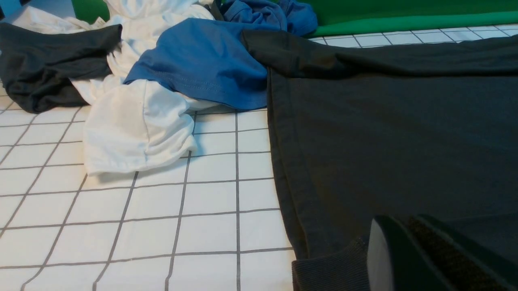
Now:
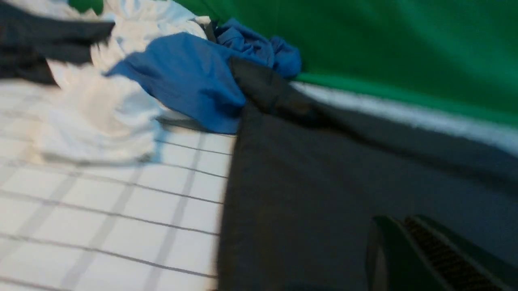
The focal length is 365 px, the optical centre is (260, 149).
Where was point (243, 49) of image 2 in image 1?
[252, 20]
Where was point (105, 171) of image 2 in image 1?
[155, 176]
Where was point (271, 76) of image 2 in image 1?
[287, 39]
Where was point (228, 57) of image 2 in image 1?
[239, 32]
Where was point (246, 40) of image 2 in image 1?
[253, 9]
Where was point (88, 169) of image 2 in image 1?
[141, 178]
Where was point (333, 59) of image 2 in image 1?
[347, 0]
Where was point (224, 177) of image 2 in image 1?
[268, 151]
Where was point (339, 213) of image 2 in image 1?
[394, 159]
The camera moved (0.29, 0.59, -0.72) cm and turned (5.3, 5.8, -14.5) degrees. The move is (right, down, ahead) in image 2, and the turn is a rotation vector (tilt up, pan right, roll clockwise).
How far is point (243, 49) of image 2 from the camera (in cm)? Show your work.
Same point in image 1: (252, 20)
Lens distortion: small
With the camera's turn undone = (252, 20) rotated by (-5.3, -5.8, 14.5) degrees = (244, 54)
Disparity in y = 54 - 49 = 5 px, too small to triangulate
Estimated depth ≈ 54.1 cm
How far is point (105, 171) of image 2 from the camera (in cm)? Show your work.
Same point in image 1: (155, 176)
Lens distortion: small
With the camera's turn undone = (155, 176) rotated by (-5.3, -5.8, 14.5) degrees = (105, 178)
Disparity in y = 178 - 171 = 7 px, too small to triangulate
Estimated depth ≈ 33.0 cm
